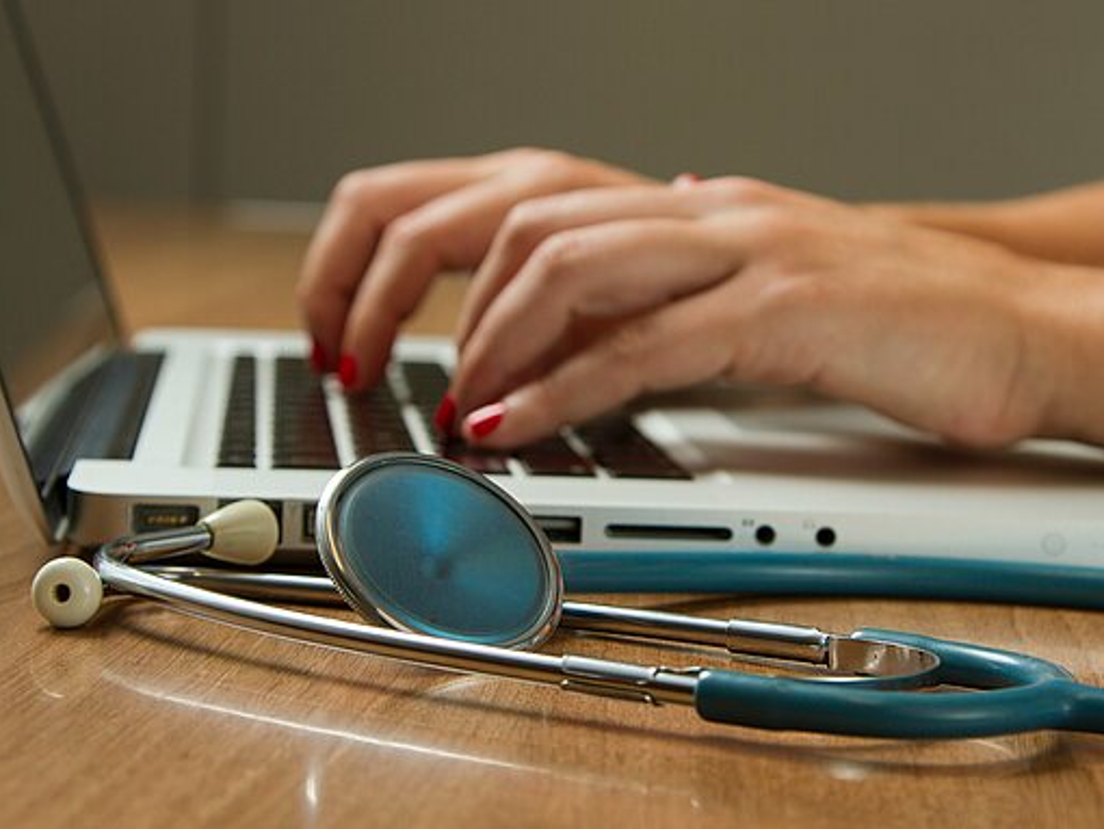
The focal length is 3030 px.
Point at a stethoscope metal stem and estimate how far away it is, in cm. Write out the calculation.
Position in the image: (626, 626)
Opposite edges: (146, 568), (931, 659)
Apparent size = sqrt((931 - 146)^2 + (659 - 568)^2) = 790 px
Actual size: about 13.9 cm
Depth = focal length * actual size / apparent size = 3030 * 13.9 / 790 = 53.3 cm
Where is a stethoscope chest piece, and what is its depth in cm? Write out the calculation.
Position in the image: (438, 553)
Opposite edges: (323, 496), (557, 611)
Apparent size = sqrt((557 - 323)^2 + (611 - 496)^2) = 261 px
Actual size: about 4.6 cm
Depth = focal length * actual size / apparent size = 3030 * 4.6 / 261 = 53.4 cm
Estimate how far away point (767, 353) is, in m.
0.698
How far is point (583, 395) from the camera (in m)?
0.700
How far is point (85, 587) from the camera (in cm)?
54.4
